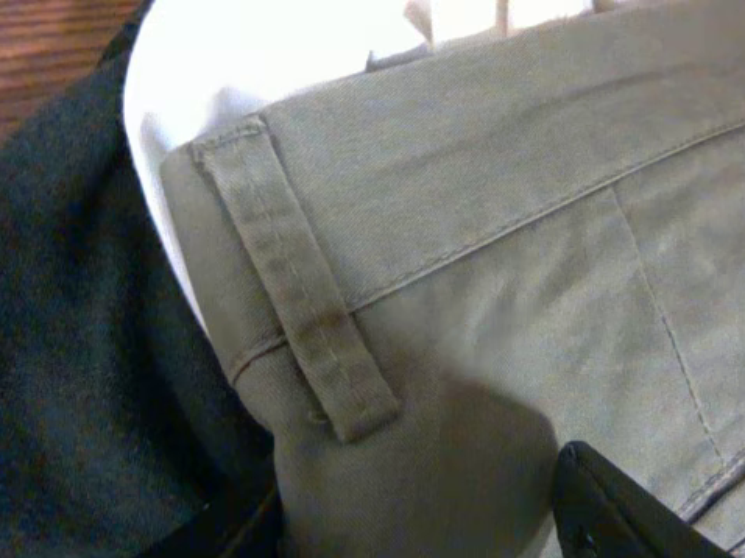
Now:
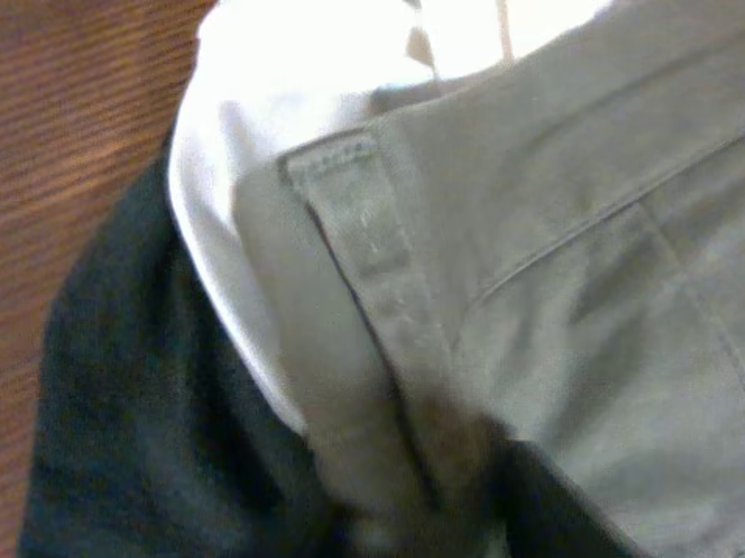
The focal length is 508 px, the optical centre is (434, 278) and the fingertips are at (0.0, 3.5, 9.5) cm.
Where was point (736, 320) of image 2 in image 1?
[675, 307]
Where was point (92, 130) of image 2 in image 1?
out of view
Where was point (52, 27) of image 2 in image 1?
out of view
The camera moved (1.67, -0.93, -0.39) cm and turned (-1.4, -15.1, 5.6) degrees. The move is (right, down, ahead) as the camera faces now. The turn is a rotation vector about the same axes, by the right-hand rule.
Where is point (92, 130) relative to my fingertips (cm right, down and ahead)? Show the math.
In image 1: out of view, so can't triangulate
Depth by eye ≈ 12.5 cm
Right of the camera = (x - centre x) * depth / focal length = (92 - 434) * 12.5 / 508 = -8.4 cm
Down from the camera = (y - centre y) * depth / focal length = (130 - 278) * 12.5 / 508 = -3.6 cm
Offset = (right, down, depth) - fingertips = (-8.4, -3.6, 12.5) - (0.0, 3.5, 9.5) = (-8.4, -7.1, 3.0) cm
If I closed now, would that point be between the fingertips? no
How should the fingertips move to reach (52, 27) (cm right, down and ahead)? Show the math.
In image 1: out of view, so can't triangulate
Depth by eye ≈ 12.9 cm
Right of the camera ≈ -9.9 cm
Down from the camera ≈ -6.5 cm
Offset = (right, down, depth) - fingertips = (-9.9, -6.5, 12.9) - (0.0, 3.5, 9.5) = (-9.9, -10.0, 3.4) cm
If I closed now, would that point be between the fingertips? no
